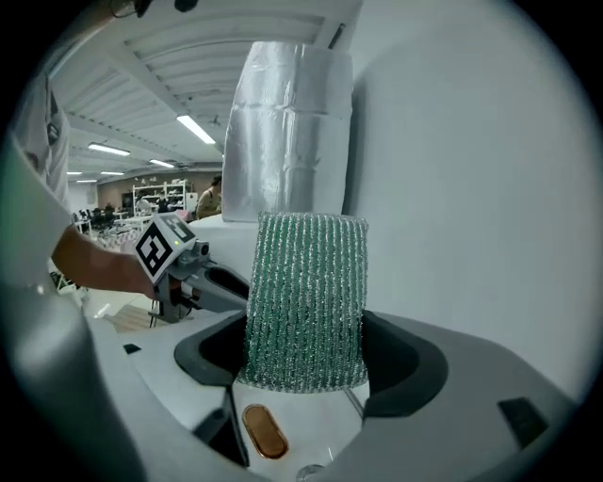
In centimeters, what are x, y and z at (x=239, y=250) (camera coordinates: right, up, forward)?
(-15.5, -2.3, 32.8)

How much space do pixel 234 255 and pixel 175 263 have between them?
0.177m

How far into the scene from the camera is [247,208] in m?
0.376

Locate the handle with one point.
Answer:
(264,434)

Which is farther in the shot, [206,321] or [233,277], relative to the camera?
[233,277]

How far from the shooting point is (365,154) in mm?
399

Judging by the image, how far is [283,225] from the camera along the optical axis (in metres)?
0.096

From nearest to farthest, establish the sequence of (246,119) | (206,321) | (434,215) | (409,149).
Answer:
(206,321)
(434,215)
(409,149)
(246,119)

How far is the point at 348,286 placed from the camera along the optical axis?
3.26 inches

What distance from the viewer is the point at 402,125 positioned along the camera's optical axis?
0.810 feet

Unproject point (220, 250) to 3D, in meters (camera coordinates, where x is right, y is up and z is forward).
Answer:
(-0.204, -0.023, 0.317)

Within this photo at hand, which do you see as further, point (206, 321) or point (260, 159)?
point (260, 159)

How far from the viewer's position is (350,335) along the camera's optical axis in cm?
7.3

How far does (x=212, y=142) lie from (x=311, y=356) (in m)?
3.499

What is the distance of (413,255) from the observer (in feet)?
0.815

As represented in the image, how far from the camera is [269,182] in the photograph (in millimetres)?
366

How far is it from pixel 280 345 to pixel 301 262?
0.052m

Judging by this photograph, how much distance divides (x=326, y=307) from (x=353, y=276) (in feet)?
0.083
